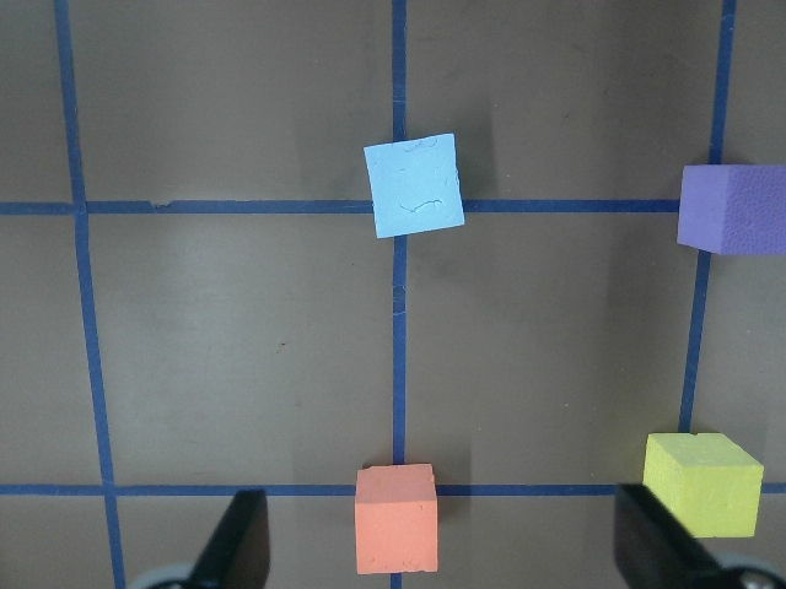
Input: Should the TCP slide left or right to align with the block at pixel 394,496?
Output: left
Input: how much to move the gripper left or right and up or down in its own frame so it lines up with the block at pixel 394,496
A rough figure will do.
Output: left: 0.01 m; down: 0.12 m
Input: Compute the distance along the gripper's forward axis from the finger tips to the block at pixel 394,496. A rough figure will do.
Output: 0.25 m
